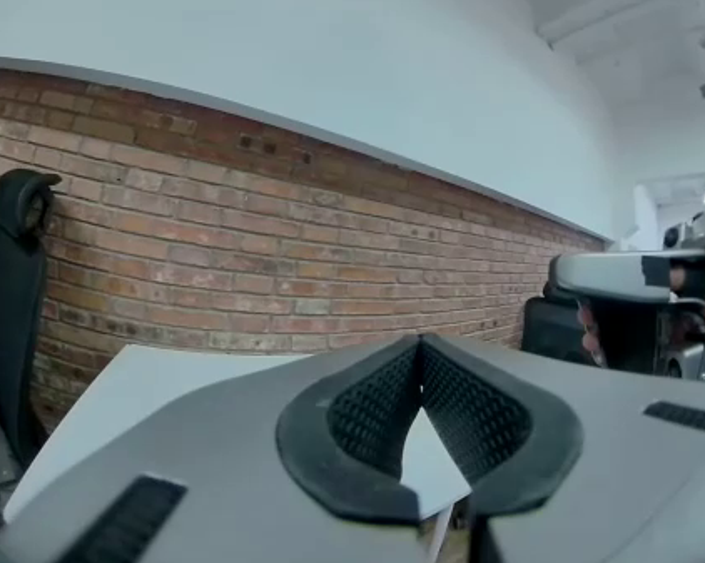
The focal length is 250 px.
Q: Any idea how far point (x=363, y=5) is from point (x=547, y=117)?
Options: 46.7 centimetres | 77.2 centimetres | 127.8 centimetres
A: 127.8 centimetres
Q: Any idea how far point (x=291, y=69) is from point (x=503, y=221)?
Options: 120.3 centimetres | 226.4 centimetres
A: 120.3 centimetres
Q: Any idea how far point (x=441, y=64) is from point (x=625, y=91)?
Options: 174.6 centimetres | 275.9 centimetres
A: 275.9 centimetres
